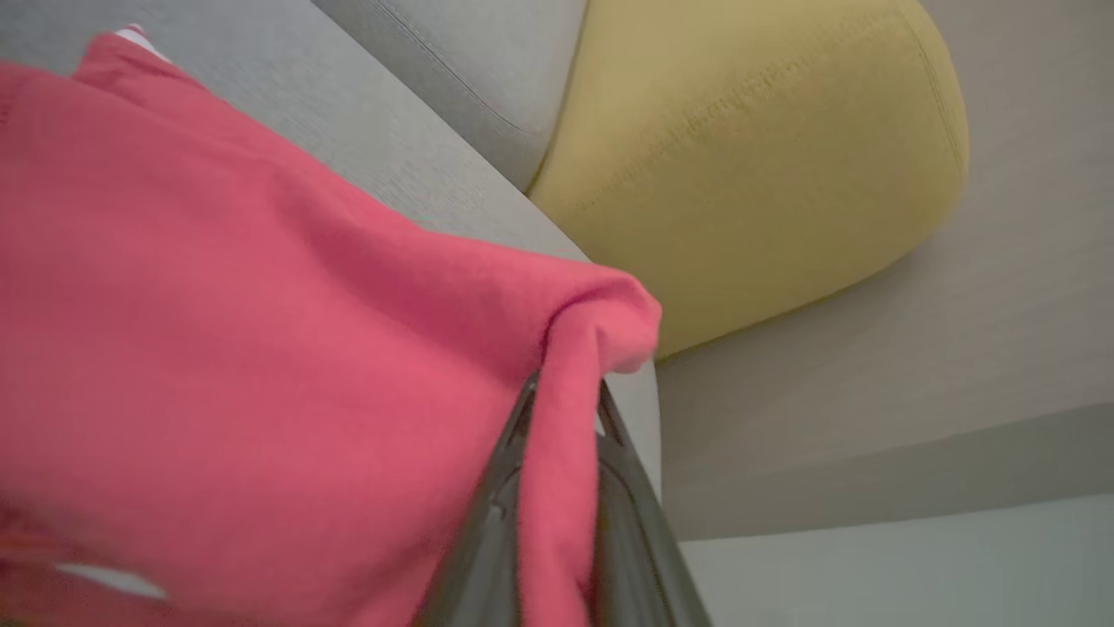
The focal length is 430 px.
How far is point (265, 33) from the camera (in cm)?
22.8
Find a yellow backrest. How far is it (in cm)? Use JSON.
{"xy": [748, 147], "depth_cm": 37.6}
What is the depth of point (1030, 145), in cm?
43.2
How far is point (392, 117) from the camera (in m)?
0.29
